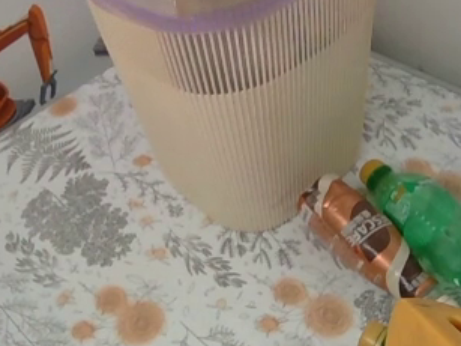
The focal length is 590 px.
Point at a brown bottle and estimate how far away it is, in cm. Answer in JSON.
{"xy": [346, 221], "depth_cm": 52.7}
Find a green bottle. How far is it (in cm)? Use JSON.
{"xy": [460, 250], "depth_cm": 49.1}
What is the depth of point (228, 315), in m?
0.54
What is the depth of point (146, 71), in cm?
47.1
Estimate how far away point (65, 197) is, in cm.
69.9
